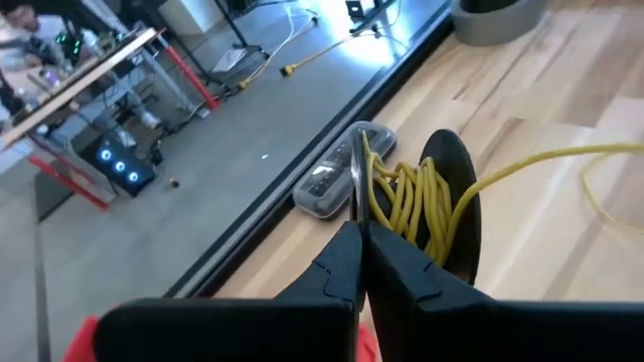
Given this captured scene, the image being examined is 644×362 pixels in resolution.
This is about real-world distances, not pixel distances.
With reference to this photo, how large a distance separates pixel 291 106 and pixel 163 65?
164.3 centimetres

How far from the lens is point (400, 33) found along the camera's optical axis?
2606mm

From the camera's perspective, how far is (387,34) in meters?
2.673

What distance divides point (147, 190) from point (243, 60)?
1613 mm

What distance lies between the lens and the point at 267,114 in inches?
101.19

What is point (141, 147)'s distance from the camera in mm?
3047

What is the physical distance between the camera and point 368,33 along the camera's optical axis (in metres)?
2.826

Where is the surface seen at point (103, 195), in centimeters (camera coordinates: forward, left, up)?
(267.2, 183.5, -9.4)

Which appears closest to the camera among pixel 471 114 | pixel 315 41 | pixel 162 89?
pixel 471 114

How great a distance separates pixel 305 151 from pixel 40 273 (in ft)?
7.001

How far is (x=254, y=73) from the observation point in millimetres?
3203

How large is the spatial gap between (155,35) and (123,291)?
6.415ft

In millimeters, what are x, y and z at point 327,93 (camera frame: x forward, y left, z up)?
(2424, -19, 679)

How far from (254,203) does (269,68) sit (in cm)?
179.7

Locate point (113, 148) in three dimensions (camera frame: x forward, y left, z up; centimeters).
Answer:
(235.3, 154.2, 26.2)

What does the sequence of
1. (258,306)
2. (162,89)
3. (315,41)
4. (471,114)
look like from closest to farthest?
(258,306) → (471,114) → (315,41) → (162,89)

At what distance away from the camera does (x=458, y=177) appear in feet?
0.414

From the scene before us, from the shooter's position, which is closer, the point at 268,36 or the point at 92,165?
the point at 92,165

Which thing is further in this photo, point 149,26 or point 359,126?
point 149,26

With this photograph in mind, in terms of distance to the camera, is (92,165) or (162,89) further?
(162,89)

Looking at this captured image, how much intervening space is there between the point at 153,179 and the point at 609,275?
284.1cm

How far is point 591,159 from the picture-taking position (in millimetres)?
338

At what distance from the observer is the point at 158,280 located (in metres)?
1.785
